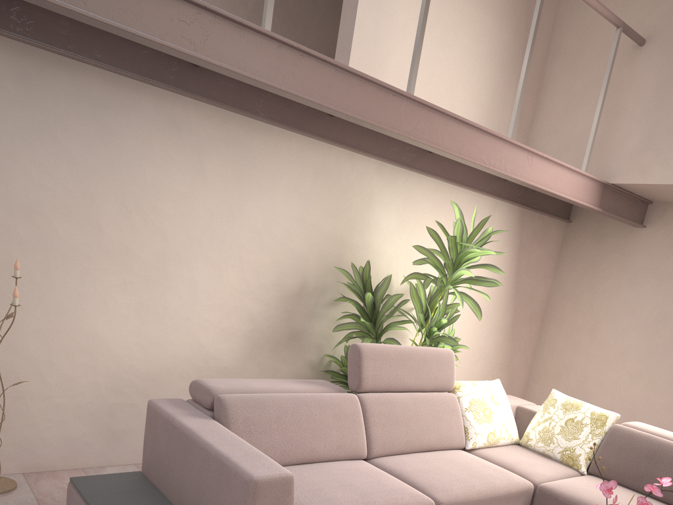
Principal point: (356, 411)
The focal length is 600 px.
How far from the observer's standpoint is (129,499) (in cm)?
253

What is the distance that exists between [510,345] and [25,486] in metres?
4.05

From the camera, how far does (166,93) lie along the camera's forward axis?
3.03m

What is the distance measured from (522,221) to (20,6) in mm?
3780

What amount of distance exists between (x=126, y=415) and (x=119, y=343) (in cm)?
42

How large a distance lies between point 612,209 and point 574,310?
1.05 metres

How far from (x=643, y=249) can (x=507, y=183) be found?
1270 mm

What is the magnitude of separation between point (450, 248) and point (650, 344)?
220 centimetres

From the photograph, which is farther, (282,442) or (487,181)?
(487,181)

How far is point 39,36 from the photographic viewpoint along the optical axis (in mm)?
2628

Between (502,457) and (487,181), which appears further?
(487,181)

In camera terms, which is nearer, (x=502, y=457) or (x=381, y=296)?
(x=502, y=457)

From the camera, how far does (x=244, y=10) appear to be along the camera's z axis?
4887mm

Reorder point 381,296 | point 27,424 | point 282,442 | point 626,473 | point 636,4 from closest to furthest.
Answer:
1. point 282,442
2. point 27,424
3. point 626,473
4. point 381,296
5. point 636,4

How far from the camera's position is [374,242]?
4.13m

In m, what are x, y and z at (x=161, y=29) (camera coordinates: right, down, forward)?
(-0.75, -1.48, 2.30)

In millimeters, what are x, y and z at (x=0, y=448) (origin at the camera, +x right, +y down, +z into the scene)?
(-1813, 185, 3036)

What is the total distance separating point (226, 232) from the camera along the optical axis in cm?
345

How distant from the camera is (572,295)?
5.41 metres

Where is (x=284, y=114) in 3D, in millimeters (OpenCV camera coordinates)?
(-418, -1716, 3436)

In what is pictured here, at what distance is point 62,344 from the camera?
10.1 feet

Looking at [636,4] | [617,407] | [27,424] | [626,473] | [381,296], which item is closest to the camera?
[27,424]

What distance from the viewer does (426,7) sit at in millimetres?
3007
